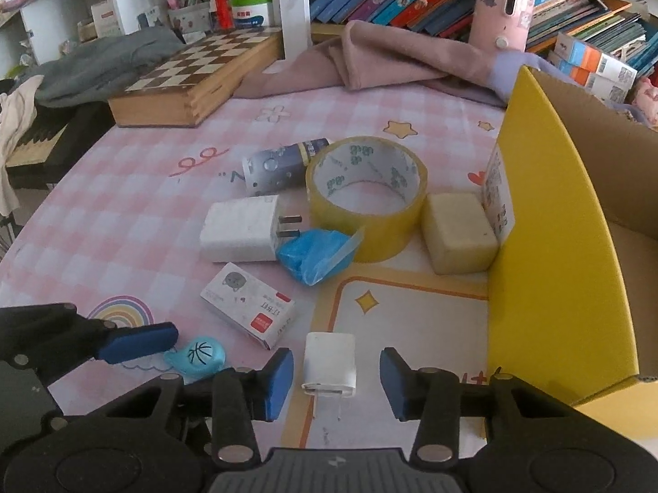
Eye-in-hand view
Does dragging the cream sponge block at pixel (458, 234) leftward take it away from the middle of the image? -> no
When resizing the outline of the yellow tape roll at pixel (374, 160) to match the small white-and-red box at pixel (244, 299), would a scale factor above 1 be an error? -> yes
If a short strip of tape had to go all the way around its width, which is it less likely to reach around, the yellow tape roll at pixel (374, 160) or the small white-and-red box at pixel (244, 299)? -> the yellow tape roll
